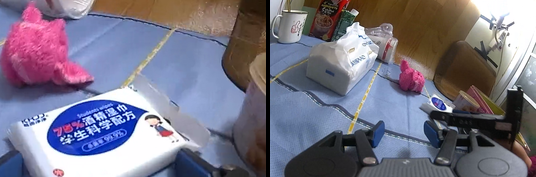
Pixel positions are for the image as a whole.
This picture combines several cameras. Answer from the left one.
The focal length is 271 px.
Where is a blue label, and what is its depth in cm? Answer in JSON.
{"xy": [102, 143], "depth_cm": 15.0}
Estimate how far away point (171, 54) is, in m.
0.271
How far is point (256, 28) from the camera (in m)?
0.302
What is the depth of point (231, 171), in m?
0.086
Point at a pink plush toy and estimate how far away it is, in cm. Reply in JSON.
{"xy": [38, 54], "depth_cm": 19.4}
